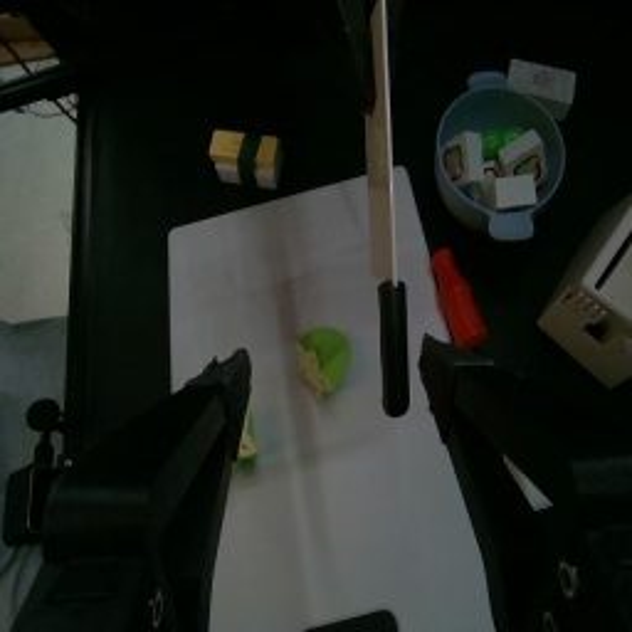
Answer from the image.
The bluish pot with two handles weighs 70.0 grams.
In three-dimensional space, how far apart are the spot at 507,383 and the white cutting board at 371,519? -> 262mm
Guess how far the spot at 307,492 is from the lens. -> 347mm
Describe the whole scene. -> A dim, dark tabletop has a white board on it with green and yellowish pieces, and a knife-like tool with a black handle hangs over it. A bluish pot holding white blocks and something green is at the upper right, near a red object and a beige toaster-like item. Two dark gripper jaws reach in from the bottom.
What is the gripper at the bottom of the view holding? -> Nothing, its jaws are open
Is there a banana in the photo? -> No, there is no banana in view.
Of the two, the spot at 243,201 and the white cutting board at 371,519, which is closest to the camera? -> the white cutting board at 371,519
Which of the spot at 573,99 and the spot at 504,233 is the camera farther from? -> the spot at 573,99
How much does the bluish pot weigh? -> 70.0 grams
